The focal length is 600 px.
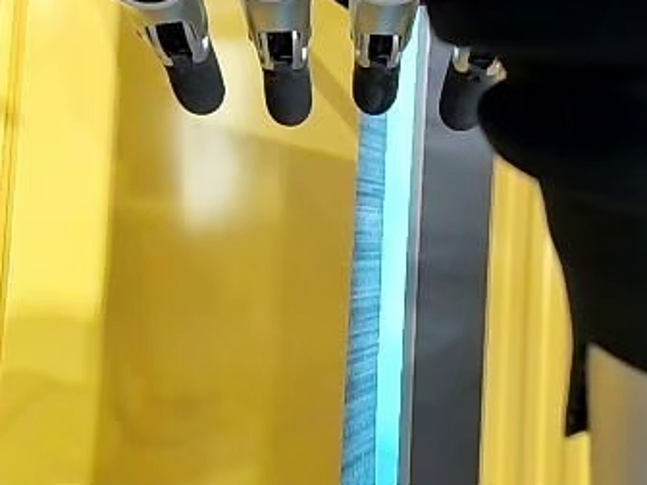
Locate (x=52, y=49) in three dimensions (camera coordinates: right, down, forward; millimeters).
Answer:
(-171, -122, 382)

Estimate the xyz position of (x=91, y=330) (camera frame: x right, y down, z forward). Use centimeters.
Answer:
(-15.3, 5.8, 40.0)

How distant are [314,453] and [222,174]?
1.019ft

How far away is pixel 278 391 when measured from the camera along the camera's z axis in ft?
1.885

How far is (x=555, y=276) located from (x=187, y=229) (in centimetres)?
33.5

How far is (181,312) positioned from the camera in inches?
18.44

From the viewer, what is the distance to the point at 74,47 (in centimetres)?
39.4

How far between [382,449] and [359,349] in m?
0.178

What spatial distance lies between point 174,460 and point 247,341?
11.8 centimetres

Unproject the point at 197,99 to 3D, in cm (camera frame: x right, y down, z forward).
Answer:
(-3.7, -4.3, 17.9)

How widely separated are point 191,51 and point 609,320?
0.127 metres

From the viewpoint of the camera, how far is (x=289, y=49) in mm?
174

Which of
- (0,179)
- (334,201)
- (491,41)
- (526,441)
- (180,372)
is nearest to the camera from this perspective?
(491,41)

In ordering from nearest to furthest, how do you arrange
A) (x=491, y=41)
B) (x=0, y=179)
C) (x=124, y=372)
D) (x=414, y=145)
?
(x=491, y=41)
(x=0, y=179)
(x=124, y=372)
(x=414, y=145)

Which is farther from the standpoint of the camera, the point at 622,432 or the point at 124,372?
the point at 124,372

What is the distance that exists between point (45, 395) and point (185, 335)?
0.398ft

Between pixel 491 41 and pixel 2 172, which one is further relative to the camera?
pixel 2 172

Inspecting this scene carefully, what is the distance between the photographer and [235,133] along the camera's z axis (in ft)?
1.720

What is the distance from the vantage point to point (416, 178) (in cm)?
98.8

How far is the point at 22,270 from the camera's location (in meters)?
0.358

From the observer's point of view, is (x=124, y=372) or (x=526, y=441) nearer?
(x=526, y=441)

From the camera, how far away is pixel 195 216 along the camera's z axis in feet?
1.583

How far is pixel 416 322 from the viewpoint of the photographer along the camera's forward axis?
96.7 centimetres
